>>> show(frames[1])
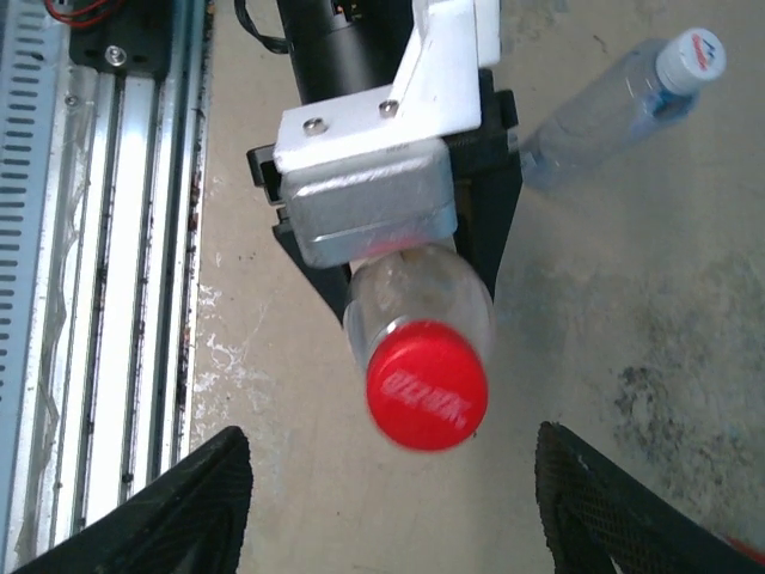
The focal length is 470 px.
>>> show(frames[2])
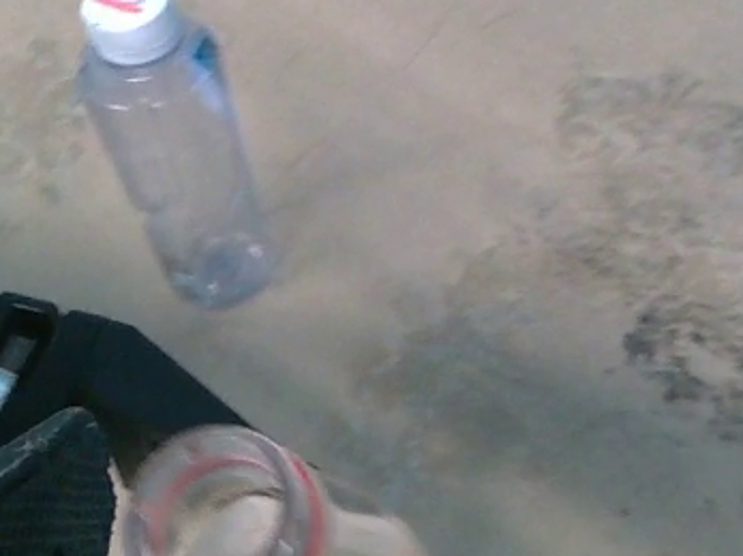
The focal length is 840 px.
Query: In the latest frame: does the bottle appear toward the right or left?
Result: left
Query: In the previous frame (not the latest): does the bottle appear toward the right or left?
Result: right
